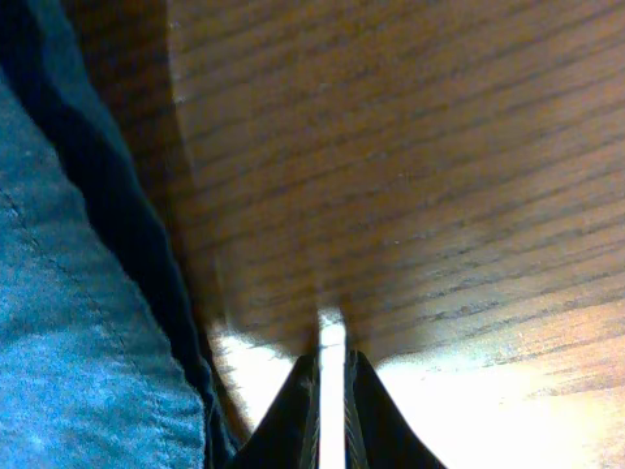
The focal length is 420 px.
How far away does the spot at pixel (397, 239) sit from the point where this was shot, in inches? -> Roughly 3.3 inches from the viewpoint.
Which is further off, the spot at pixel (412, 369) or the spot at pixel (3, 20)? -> The spot at pixel (412, 369) is the farther one.
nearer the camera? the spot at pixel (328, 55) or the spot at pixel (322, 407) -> I'd say the spot at pixel (328, 55).
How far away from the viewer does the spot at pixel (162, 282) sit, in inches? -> The depth is 3.4 inches.
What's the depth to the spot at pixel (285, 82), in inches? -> About 2.9 inches from the camera.
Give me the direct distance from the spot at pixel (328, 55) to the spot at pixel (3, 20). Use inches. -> ~1.9 inches
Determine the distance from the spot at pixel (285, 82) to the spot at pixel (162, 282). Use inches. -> roughly 1.8 inches
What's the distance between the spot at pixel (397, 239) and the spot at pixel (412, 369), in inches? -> Roughly 1.3 inches in a straight line.
